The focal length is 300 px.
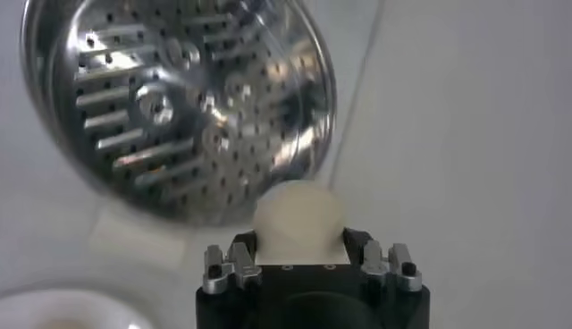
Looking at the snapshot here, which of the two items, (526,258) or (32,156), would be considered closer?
(32,156)

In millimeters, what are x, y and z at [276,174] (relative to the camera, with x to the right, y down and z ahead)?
(-15, 6, 383)

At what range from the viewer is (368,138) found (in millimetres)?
604

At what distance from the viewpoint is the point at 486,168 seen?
2.403 feet

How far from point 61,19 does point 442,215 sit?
28.37 inches

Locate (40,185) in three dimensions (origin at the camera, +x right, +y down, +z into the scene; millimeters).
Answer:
(-323, 20, 380)

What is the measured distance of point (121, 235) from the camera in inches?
9.68

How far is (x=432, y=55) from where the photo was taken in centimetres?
64.4

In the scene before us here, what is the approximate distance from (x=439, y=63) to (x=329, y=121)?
1.485 feet

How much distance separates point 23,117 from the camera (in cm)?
38.0

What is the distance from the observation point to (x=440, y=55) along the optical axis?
2.145 ft

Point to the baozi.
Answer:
(298, 217)

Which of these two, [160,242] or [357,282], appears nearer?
[357,282]

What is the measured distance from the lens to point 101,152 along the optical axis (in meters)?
0.29

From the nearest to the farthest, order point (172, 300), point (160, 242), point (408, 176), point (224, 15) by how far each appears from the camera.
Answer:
1. point (160, 242)
2. point (224, 15)
3. point (172, 300)
4. point (408, 176)

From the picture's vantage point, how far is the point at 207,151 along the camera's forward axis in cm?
34.8

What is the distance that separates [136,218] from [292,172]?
7.12 inches

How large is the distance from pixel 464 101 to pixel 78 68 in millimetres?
739
